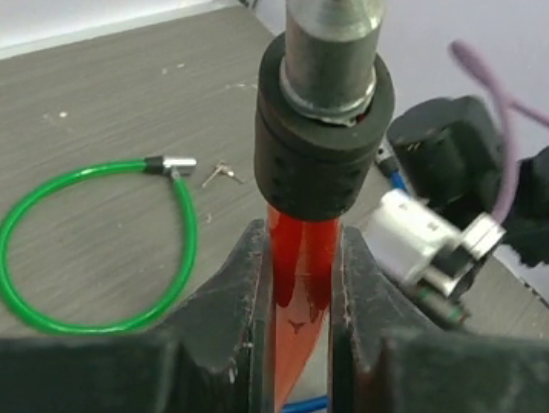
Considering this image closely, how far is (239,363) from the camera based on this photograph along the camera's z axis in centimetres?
7.1

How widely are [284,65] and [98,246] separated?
58.4cm

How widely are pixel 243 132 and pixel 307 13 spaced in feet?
2.442

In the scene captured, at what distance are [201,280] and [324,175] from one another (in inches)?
22.72

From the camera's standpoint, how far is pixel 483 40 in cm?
79.4

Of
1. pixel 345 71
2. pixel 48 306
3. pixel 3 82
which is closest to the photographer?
pixel 345 71

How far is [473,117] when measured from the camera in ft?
1.266

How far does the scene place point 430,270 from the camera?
0.338 metres

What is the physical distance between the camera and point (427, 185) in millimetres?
410

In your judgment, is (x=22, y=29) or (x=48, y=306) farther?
(x=22, y=29)

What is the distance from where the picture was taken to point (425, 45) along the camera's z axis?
85.4 centimetres

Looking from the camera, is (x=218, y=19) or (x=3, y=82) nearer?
(x=3, y=82)

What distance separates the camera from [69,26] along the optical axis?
802mm

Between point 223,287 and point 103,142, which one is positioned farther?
point 103,142

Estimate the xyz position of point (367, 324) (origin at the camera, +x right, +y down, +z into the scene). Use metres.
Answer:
(0.013, 0.017, 0.086)

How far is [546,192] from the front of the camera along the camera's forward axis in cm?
38.5

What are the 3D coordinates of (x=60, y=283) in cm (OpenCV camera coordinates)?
(-20.4, 7.2, 59.1)

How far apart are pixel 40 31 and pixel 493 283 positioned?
687 mm

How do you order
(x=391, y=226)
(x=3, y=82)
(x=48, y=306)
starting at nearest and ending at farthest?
1. (x=391, y=226)
2. (x=48, y=306)
3. (x=3, y=82)

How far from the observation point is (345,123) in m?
0.079

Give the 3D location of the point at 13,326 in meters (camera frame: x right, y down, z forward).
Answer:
(-0.231, 0.105, 0.552)

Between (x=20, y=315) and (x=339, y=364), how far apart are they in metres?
0.530

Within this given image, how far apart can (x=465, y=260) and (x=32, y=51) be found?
2.053ft
